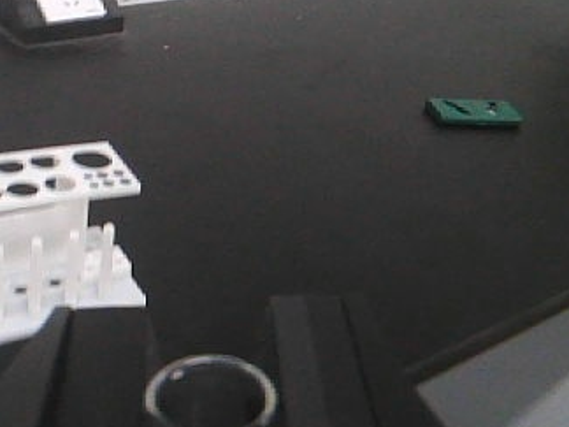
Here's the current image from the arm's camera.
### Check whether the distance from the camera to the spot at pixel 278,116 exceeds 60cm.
Yes.

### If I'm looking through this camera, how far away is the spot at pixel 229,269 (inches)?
27.9in.

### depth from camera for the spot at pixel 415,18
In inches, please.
52.2in.

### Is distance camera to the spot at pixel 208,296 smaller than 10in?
No.

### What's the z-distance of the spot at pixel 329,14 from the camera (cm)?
128.7cm.

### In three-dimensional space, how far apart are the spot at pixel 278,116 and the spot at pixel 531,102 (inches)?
13.5in.

